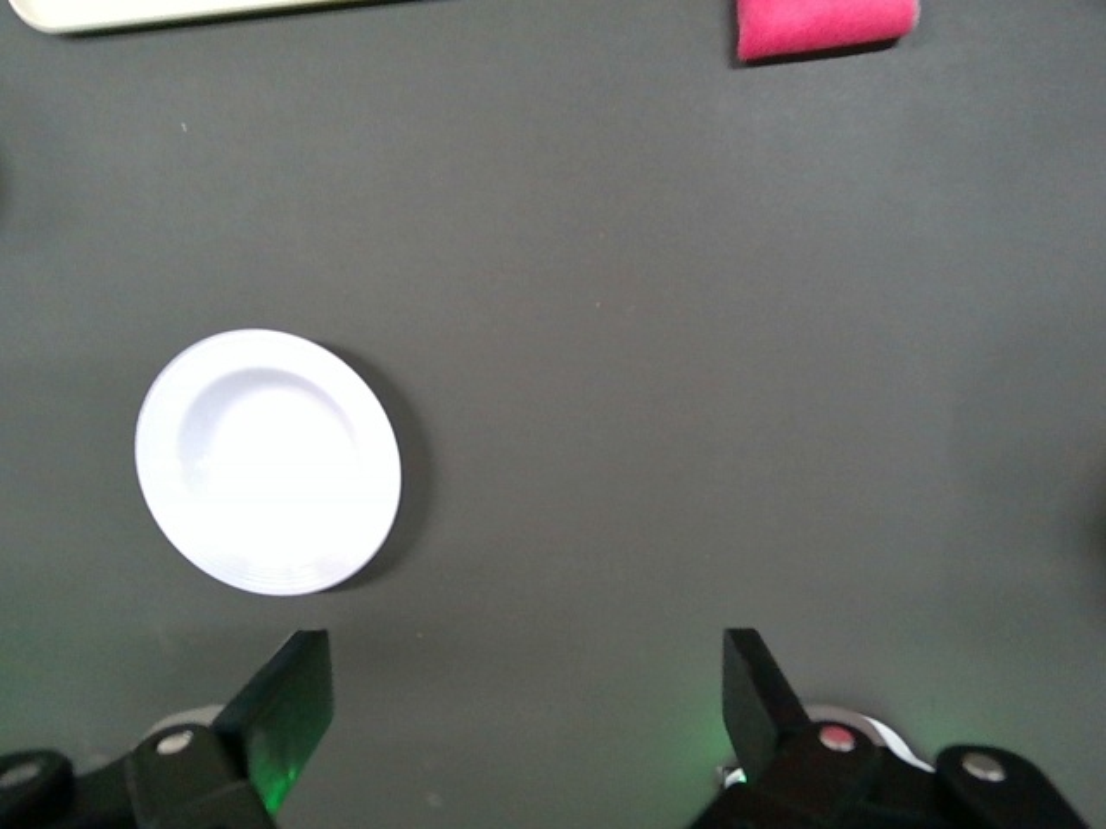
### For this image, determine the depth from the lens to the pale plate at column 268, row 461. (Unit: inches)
Close to 22.1 in.

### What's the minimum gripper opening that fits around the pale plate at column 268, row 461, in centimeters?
Maybe 22.3 cm.

